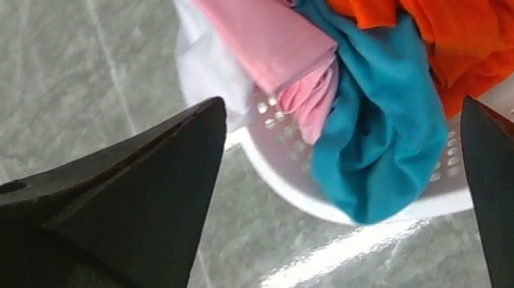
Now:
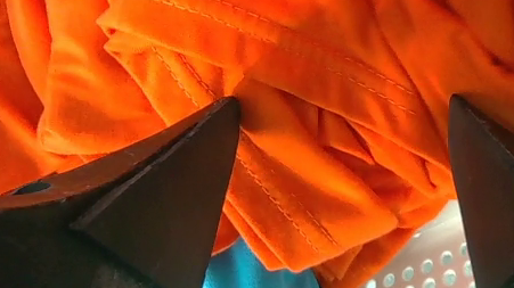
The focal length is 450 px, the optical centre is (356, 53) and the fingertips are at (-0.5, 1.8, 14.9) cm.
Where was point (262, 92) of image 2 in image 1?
out of view
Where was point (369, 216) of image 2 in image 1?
[486, 19]
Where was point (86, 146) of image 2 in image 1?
out of view
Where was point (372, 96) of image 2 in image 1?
out of view
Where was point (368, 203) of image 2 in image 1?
[486, 8]
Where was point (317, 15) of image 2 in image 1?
out of view
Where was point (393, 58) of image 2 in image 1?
out of view
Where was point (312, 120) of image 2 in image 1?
out of view
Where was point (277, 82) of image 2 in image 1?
out of view
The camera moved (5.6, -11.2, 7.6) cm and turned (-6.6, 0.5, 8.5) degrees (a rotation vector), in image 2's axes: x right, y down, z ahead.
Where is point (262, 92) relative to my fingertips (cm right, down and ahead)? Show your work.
In image 1: out of view, so can't triangulate
Depth ~ 13.9 cm
Right of the camera = (x - centre x) * depth / focal length = (262 - 356) * 13.9 / 450 = -2.9 cm
Down from the camera = (y - centre y) * depth / focal length = (92 - 53) * 13.9 / 450 = 1.2 cm
From the fingertips = (right, down, depth) - fingertips = (-2.9, 1.2, 13.9) - (-0.5, 1.8, 14.9) = (-2.4, -0.6, -1.0) cm
Between the fingers? maybe
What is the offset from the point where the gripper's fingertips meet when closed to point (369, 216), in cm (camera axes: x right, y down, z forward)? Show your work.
In image 1: (486, 19)
Lens distortion: small
With the camera's turn undone = (486, 19) rotated by (6.6, -0.5, -8.5) degrees = (474, -52)
Disparity in y = -52 - 216 = -268 px
Pixels from centre = -52 - 53 = -105 px
Depth = (focal length * move down - pixels from centre * move ahead) / disparity = (450 * (-11.2) - (-105) * 7.6) / (-268) = (-5040 - (-798)) / (-268) = -4242 / (-268) = 15.8 cm
Right of the camera = (x - centre x) * depth / focal length = (369 - 356) * 15.8 / 450 = 0.5 cm
Down from the camera = (y - centre y) * depth / focal length = (216 - 53) * 15.8 / 450 = 5.7 cm
From the fingertips = (right, down, depth) - fingertips = (0.5, 5.7, 15.8) - (-0.5, 1.8, 14.9) = (1.0, 3.9, 0.9) cm
Between the fingers? no
